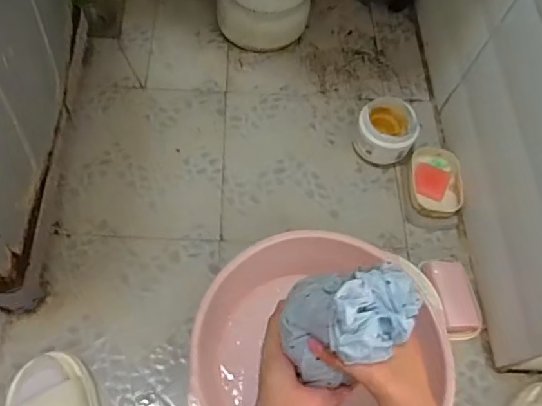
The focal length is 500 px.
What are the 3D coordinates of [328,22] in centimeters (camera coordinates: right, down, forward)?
(12.1, -39.1, 107.1)

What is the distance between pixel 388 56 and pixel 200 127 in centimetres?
42.7

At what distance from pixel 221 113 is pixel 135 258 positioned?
0.321m

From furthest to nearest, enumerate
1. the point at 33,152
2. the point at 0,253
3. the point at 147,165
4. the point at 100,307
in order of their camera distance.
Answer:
the point at 147,165 > the point at 100,307 > the point at 33,152 > the point at 0,253

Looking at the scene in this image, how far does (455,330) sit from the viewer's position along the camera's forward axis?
77.1cm

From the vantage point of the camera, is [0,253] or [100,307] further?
[100,307]

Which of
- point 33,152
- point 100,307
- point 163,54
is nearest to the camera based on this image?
point 33,152

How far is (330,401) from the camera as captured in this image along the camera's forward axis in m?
0.470

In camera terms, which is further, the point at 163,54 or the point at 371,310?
the point at 163,54

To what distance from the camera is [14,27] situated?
56.0 centimetres

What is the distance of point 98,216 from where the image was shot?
0.790 metres

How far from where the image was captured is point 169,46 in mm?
978

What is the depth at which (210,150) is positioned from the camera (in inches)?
34.61

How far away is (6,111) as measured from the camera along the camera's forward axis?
0.555 meters

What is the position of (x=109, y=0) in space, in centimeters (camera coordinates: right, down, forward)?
(-34.2, -43.0, 101.6)

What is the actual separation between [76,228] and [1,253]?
17.9 cm

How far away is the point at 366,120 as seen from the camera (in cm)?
84.4

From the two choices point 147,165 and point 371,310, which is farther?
point 147,165

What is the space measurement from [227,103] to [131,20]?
292 millimetres

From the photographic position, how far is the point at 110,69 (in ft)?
3.078

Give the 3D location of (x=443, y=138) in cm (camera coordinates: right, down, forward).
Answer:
(31.7, -12.3, 95.5)

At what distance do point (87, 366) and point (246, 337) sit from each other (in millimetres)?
224

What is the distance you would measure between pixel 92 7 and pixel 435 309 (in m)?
0.868
